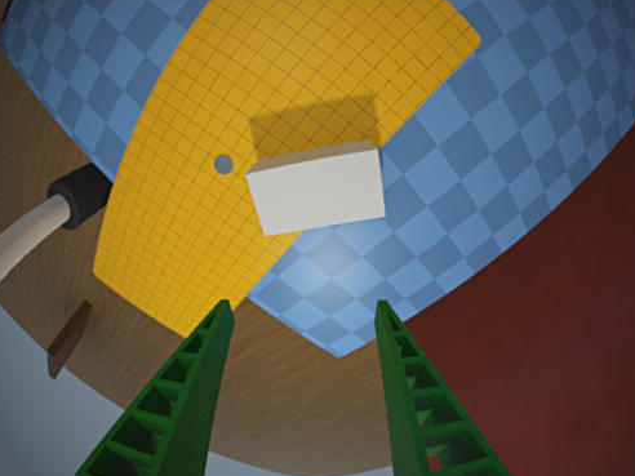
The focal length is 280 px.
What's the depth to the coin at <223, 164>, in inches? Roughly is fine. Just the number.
12

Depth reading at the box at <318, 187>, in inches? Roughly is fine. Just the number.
10

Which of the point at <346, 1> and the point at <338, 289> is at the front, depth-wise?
point at <346, 1>

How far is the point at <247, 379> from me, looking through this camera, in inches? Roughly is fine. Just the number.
77

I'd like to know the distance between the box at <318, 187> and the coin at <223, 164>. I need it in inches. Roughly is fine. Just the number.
5

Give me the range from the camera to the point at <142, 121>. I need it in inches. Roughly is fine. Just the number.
11

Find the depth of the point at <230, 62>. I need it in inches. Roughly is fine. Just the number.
10

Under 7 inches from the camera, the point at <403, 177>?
no

